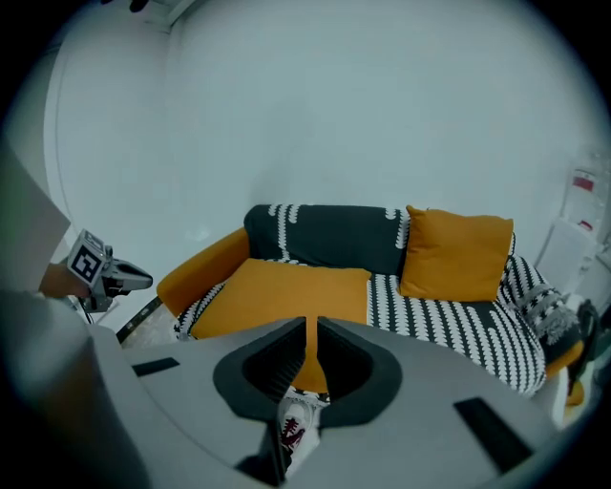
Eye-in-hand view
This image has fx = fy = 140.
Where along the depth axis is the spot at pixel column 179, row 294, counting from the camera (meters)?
0.445m
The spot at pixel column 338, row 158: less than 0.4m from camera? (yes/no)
no
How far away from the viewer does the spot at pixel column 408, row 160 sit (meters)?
0.477m
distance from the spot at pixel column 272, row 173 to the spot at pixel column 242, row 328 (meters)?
0.710m
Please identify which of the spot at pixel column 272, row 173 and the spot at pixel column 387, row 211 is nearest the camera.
the spot at pixel column 387, row 211
